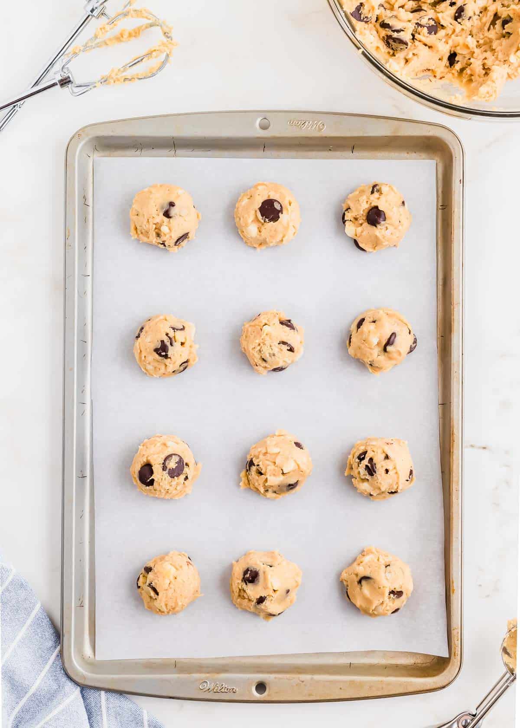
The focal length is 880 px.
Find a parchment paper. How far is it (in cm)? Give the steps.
Position in the image: (264, 409)
Edge pixels: (260, 161), (267, 653)
Apparent span = sqrt((267 - 260)^2 + (653 - 161)^2) = 492 px
Real span: about 37.0 cm
Depth = focal length * real span / apparent span = 880 * 37.0 / 492 = 66.2 cm
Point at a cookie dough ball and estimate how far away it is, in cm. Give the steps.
Position in the image: (377, 582)
Edge pixels: (350, 565), (405, 600)
Apparent span = sqrt((405 - 350)^2 + (600 - 565)^2) = 65 px
Real span: about 4.8 cm
Depth = focal length * real span / apparent span = 880 * 4.8 / 65 = 65.0 cm
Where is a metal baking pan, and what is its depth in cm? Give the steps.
Position in the image: (79, 400)
Edge pixels: (245, 701), (262, 111)
Apparent span = sqrt((262 - 245)^2 + (701 - 111)^2) = 590 px
Real span: about 43.8 cm
Depth = focal length * real span / apparent span = 880 * 43.8 / 590 = 65.3 cm
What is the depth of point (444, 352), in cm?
65.5
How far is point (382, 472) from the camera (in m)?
0.635
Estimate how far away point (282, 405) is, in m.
0.661
